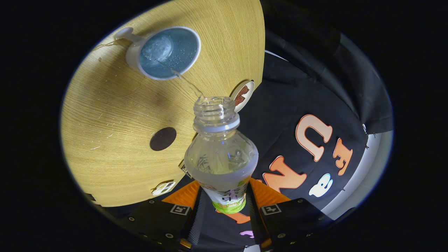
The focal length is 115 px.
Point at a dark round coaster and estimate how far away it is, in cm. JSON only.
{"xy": [163, 138], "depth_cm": 34.8}
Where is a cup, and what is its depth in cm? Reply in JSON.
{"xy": [164, 52], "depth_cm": 13.0}
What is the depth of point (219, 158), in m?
0.081
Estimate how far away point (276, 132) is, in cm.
65.7
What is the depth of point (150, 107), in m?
0.231
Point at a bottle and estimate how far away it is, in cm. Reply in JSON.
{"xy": [221, 157], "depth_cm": 8.1}
